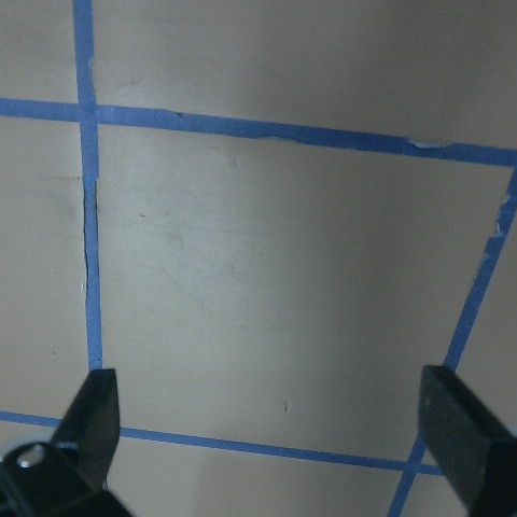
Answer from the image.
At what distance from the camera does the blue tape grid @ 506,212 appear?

Somewhere near 28.4 centimetres.

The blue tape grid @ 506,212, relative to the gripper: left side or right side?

I'd say right.

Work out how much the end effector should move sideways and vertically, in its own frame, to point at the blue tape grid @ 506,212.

Go 14.1 centimetres to the right and 3.7 centimetres up.

